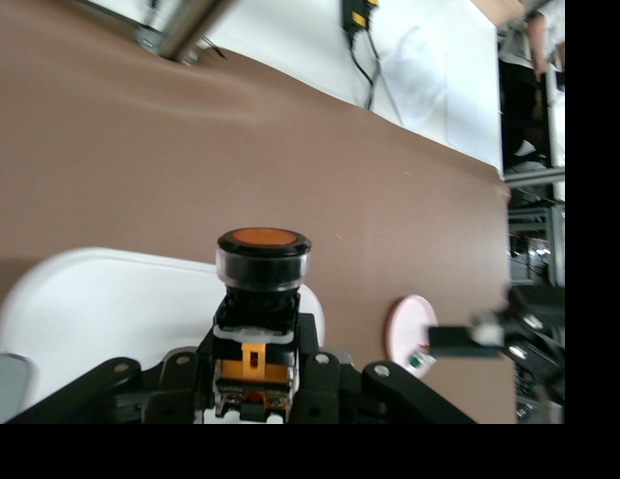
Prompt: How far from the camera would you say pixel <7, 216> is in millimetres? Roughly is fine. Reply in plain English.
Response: Pixel <7, 216> sits about 371 mm away.

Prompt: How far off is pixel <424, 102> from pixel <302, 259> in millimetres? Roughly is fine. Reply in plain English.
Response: Straight line: 936 mm.

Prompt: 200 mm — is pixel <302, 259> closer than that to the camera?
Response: Yep.

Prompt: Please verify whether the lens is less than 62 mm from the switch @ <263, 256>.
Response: Nope.

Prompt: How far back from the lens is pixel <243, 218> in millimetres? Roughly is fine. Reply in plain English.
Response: It's roughly 553 mm from the lens.

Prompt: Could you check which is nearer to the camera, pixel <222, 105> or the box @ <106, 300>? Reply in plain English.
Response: I'd say the box @ <106, 300>.

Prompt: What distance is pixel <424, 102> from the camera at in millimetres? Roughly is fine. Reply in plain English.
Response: Approximately 920 mm.

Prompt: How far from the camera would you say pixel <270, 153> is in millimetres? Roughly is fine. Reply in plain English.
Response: Around 596 mm.

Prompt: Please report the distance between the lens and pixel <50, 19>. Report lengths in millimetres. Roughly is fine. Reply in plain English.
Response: It's 411 mm away.

